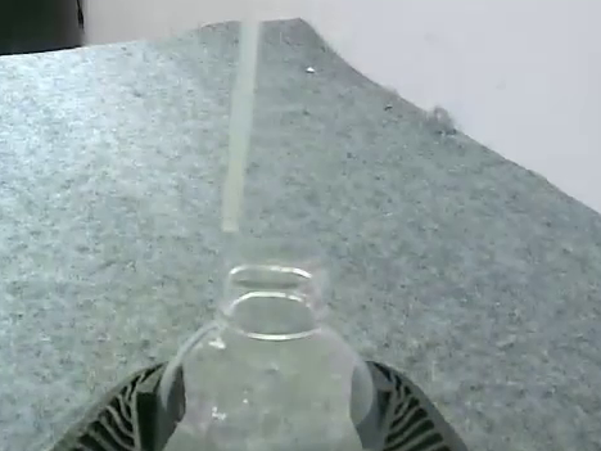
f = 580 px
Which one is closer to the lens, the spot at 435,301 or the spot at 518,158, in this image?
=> the spot at 435,301
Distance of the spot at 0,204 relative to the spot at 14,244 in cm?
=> 3.5 cm
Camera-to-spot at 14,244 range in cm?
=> 30.9 cm
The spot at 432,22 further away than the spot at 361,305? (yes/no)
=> yes
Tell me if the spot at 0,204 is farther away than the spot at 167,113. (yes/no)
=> no
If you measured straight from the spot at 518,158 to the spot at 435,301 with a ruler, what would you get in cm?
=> 17.4 cm
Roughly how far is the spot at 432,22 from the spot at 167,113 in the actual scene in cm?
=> 21.9 cm
